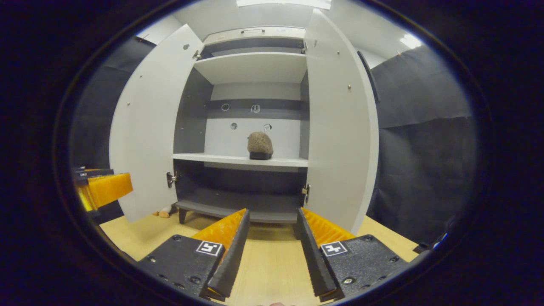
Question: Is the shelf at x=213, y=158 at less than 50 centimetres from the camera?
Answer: yep

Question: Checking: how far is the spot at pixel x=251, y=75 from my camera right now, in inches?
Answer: about 22.4 inches

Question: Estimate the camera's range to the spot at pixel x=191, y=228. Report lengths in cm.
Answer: about 39.4 centimetres

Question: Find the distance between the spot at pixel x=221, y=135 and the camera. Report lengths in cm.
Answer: about 65.9 centimetres

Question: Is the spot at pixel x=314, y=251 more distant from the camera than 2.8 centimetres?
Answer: yep

